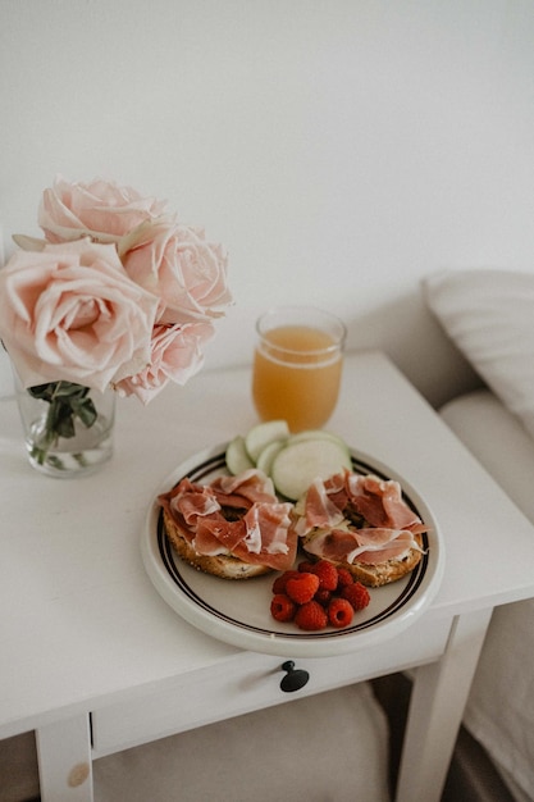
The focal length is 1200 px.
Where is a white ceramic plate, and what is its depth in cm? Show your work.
Pixel: (256, 593)
Opposite edges: (146, 568), (430, 598)
Apparent span = √((430 - 146)² + (598 - 568)²) = 286 px
Actual span ≈ 23.7 cm
Distance = focal length × actual span / apparent span = 1200 × 23.7 / 286 = 99.4 cm
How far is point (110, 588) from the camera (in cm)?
101.9
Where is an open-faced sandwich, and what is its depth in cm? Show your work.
Pixel: (231, 525)
Opposite edges: (161, 506), (296, 542)
Apparent span = √((296 - 161)² + (542 - 506)²) = 140 px
Actual span ≈ 11.9 cm
Distance = focal length × actual span / apparent span = 1200 × 11.9 / 140 = 102.0 cm
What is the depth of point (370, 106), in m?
1.214
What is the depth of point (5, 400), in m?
1.226
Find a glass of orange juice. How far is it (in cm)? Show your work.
Pixel: (297, 365)
Opposite edges: (292, 431), (302, 306)
Apparent span = √((302 - 292)² + (431 - 306)²) = 125 px
Actual span ≈ 12.3 cm
Distance = focal length × actual span / apparent span = 1200 × 12.3 / 125 = 118.1 cm
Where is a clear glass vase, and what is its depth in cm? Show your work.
Pixel: (67, 427)
Opposite edges: (16, 382), (105, 461)
Apparent span = √((105 - 16)² + (461 - 382)²) = 119 px
Actual span ≈ 11.1 cm
Distance = focal length × actual span / apparent span = 1200 × 11.1 / 119 = 111.9 cm
